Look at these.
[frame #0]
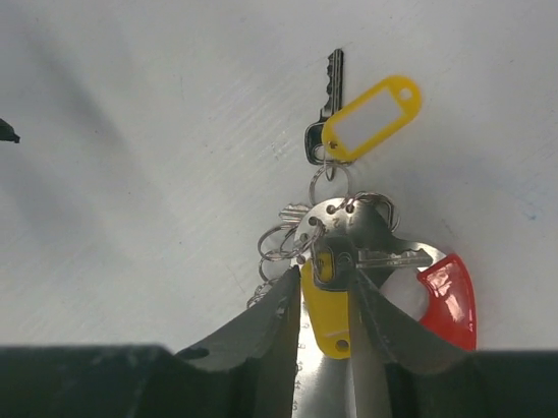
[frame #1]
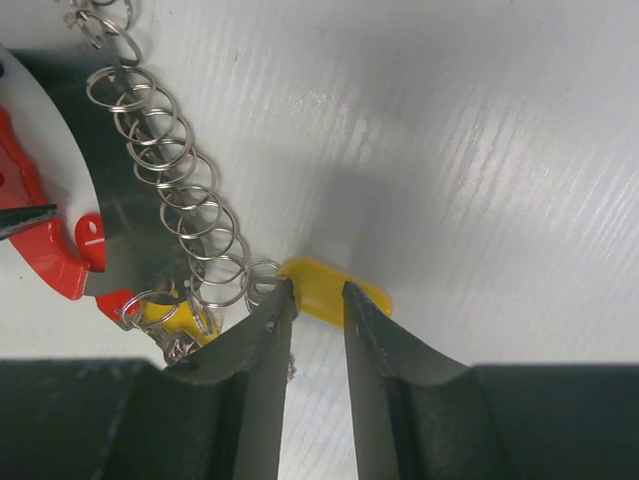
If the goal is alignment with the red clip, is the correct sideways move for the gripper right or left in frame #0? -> right
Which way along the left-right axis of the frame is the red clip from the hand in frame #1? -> left
